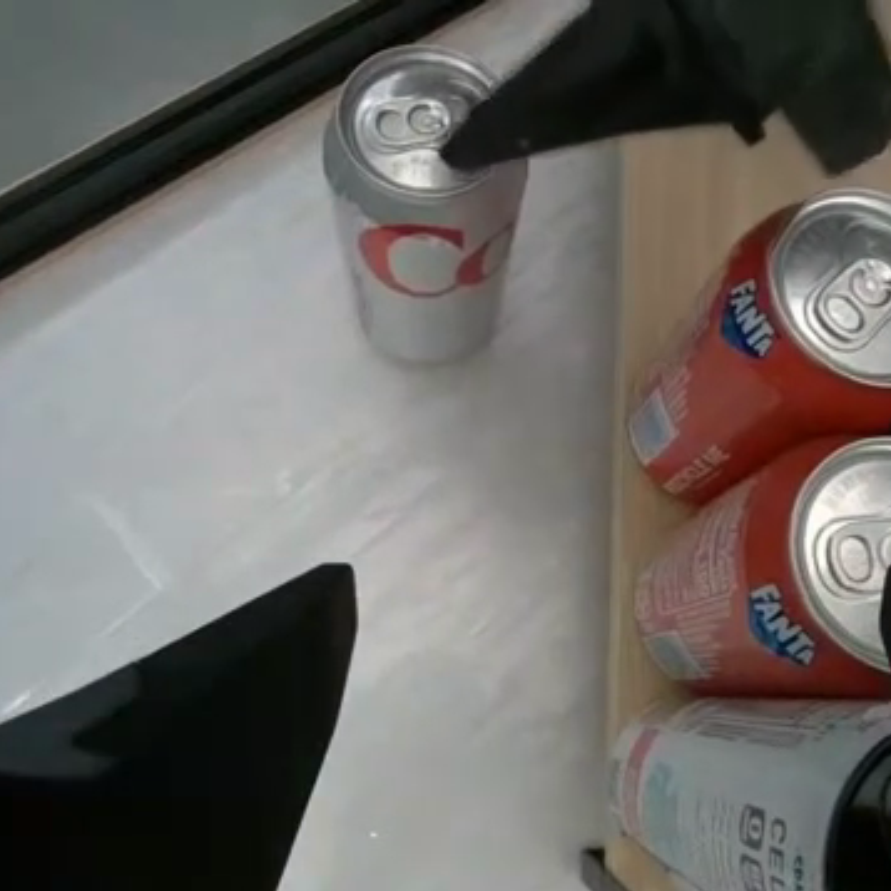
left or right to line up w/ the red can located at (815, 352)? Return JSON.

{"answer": "right"}

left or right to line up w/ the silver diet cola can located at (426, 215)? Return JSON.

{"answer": "left"}

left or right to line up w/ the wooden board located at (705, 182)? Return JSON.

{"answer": "right"}

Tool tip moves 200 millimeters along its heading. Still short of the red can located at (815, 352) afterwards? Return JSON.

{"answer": false}

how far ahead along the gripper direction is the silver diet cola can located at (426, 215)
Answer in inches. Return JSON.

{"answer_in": 6.1}

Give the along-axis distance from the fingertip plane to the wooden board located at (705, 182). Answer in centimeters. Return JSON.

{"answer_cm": 26.7}

